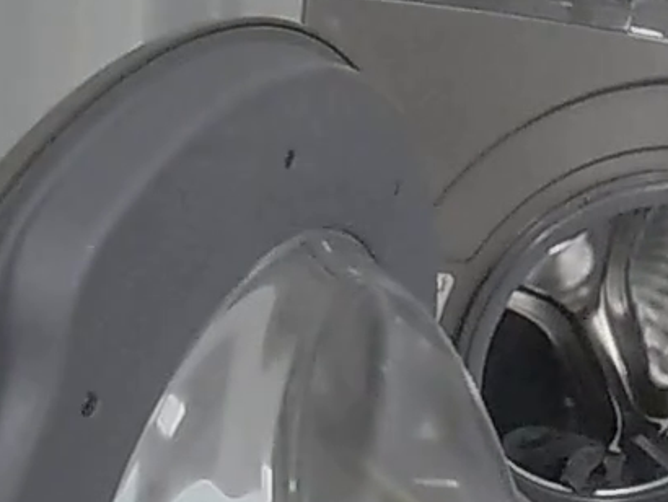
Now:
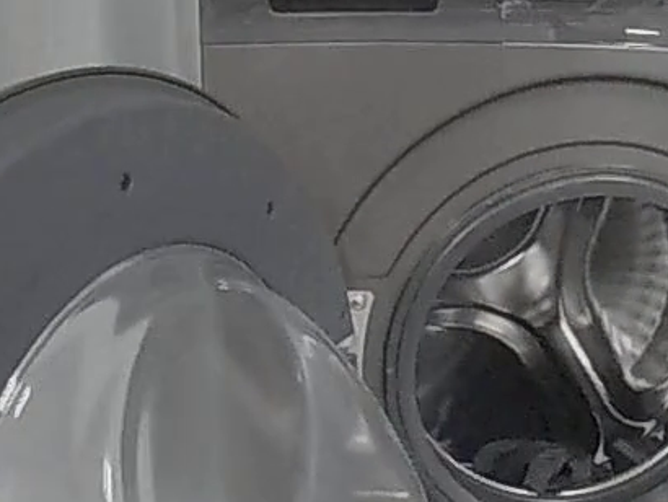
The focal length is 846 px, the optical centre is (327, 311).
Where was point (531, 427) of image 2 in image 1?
[552, 414]
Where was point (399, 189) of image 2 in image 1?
[497, 173]
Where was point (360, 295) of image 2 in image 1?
[443, 278]
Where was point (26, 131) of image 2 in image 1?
[204, 93]
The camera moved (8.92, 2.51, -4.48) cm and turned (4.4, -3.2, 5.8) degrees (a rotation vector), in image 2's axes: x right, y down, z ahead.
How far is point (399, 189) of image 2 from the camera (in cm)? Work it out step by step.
In image 1: (497, 173)
Lens distortion: small
Without the rotation = (497, 173) rotated by (-4.4, 3.2, -5.8) degrees = (533, 219)
Parallax in x = 533 - 399 = 134 px
Pixels from centre = 533 - 327 = 206 px
Depth = (focal length * move right - pixels from centre * move ahead) / parallax = (846 * 8.92 - 206 * (-4.48)) / 134 = (7546.32 - (-922.88)) / 134 = 8469.2 / 134 = 63.2 cm
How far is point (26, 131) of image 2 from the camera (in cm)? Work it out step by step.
In image 1: (204, 93)
Lens distortion: too large to triangulate
Depth: about 32.5 cm
